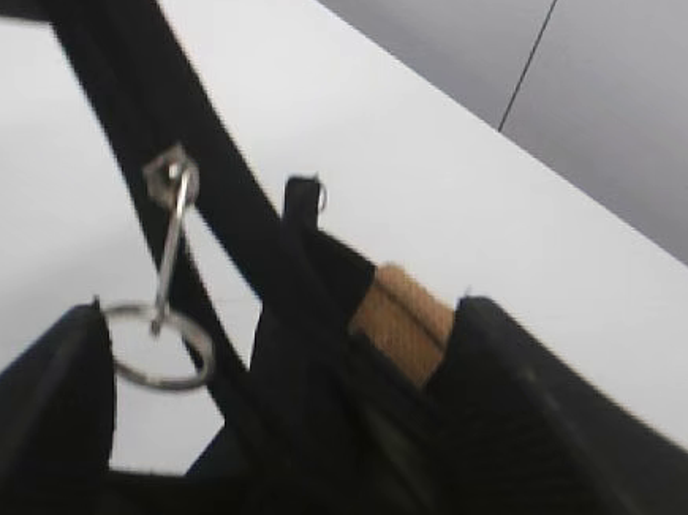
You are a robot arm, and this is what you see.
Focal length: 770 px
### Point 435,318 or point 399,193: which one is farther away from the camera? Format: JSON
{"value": "point 399,193"}

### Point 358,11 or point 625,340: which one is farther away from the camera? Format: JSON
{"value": "point 358,11"}

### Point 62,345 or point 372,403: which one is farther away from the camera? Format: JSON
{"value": "point 372,403"}

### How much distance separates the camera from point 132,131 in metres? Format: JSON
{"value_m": 0.123}

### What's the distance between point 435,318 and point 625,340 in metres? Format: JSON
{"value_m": 0.259}

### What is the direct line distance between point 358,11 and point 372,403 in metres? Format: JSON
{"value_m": 0.540}

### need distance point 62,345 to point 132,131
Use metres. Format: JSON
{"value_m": 0.039}

